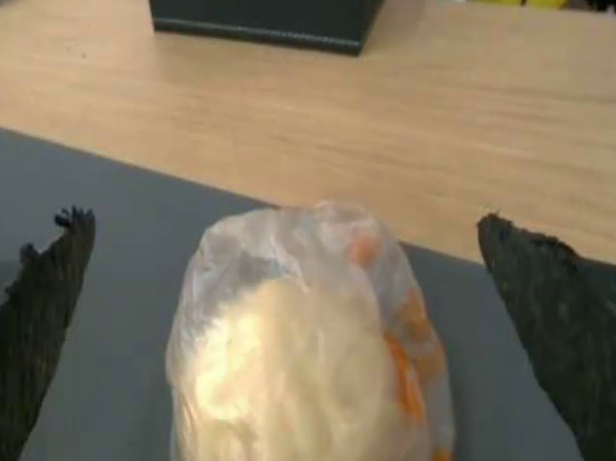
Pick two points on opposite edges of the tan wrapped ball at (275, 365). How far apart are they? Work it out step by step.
True span ≈ 10.2 cm
Endpoints: (166, 365), (446, 365)
Apparent span = 446 − 166 = 280 px
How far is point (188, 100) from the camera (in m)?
0.36
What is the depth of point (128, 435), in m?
0.19
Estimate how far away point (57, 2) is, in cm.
53.9
